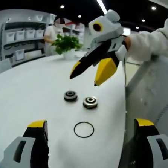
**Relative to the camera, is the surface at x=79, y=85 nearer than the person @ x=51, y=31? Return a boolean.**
True

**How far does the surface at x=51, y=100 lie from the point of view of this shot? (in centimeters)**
About 24.4 centimetres

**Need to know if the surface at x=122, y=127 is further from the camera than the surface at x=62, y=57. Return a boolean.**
False

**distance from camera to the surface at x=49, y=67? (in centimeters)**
About 59.1 centimetres

